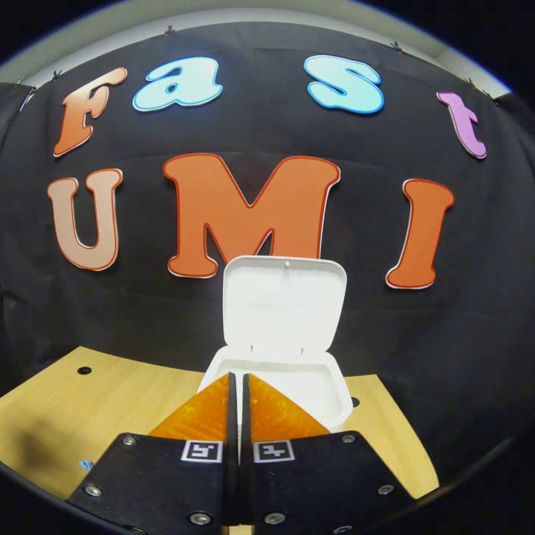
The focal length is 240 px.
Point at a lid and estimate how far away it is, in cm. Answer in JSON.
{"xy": [284, 290], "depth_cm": 34.7}
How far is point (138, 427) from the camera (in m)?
0.417
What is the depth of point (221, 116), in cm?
37.8
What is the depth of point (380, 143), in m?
0.349
